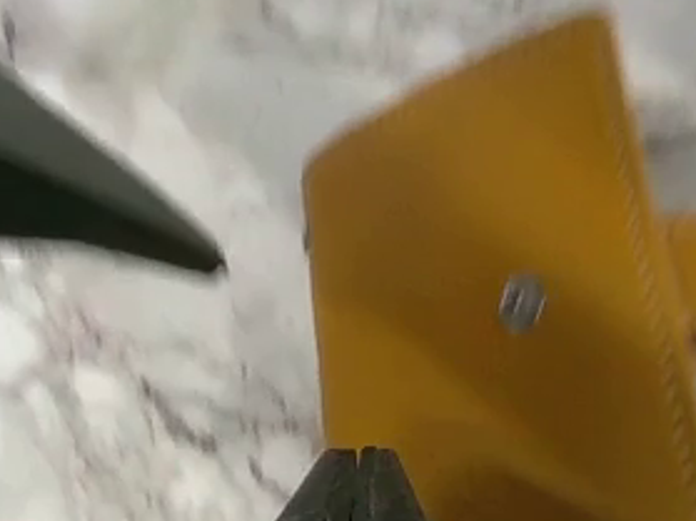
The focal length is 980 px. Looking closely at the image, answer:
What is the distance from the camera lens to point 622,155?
0.520 feet

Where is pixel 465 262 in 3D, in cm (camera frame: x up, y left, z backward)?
(-0.1, -2.1, -17.2)

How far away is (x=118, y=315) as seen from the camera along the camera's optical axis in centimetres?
25.4

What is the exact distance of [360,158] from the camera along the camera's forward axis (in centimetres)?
19.8

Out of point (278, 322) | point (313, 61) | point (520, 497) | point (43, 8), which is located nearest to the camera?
point (520, 497)

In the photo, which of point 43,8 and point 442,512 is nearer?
point 442,512

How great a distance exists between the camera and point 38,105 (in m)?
0.153

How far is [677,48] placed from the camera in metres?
0.197

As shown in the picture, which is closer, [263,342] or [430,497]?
[430,497]

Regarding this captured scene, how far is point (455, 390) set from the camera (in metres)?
0.166

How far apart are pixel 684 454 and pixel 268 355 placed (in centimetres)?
11.0

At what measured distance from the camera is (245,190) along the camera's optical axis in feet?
0.805

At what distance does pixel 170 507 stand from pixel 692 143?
0.453ft

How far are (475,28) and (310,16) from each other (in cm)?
4.9

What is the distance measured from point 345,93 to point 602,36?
0.273 feet

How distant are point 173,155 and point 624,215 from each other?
0.467 feet

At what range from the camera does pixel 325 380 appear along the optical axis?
0.190m

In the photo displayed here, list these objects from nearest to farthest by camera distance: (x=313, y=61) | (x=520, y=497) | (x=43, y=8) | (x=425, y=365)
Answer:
(x=520, y=497) < (x=425, y=365) < (x=313, y=61) < (x=43, y=8)

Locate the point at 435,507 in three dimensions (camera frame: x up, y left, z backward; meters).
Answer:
(-0.042, -0.015, -0.162)

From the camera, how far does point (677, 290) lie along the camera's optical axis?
149mm

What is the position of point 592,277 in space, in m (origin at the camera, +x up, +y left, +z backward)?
(-0.003, -0.039, -0.155)

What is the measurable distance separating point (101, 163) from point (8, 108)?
19mm

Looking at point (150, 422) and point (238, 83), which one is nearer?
point (150, 422)
